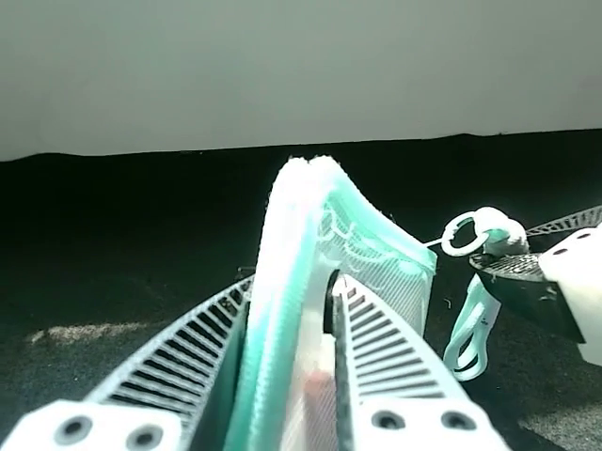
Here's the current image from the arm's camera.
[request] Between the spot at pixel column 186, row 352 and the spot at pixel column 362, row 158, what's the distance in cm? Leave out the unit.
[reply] 38
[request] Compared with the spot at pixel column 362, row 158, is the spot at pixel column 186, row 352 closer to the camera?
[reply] yes
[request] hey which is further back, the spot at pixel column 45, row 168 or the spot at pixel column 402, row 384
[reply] spot at pixel column 45, row 168
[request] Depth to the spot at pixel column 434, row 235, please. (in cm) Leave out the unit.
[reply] 37
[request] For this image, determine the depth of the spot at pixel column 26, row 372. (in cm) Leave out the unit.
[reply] 29
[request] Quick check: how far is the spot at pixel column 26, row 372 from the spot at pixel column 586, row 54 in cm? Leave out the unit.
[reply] 53
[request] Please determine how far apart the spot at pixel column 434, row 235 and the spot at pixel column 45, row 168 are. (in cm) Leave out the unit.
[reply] 39
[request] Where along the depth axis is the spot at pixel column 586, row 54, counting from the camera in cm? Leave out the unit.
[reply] 40
